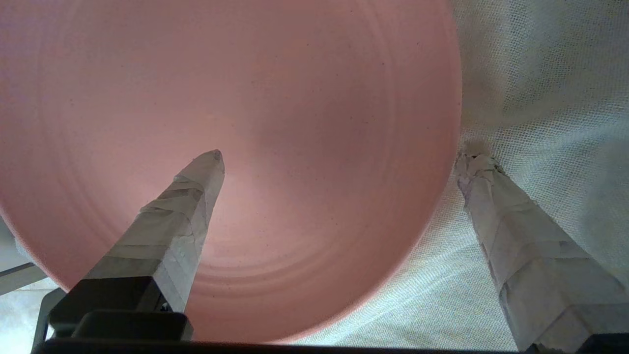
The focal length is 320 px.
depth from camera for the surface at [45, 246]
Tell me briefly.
The camera is 14 cm from the surface at [45, 246].
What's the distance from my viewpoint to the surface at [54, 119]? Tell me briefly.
I'd estimate 15 cm.
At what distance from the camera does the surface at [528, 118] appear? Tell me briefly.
Depth: 11 cm.
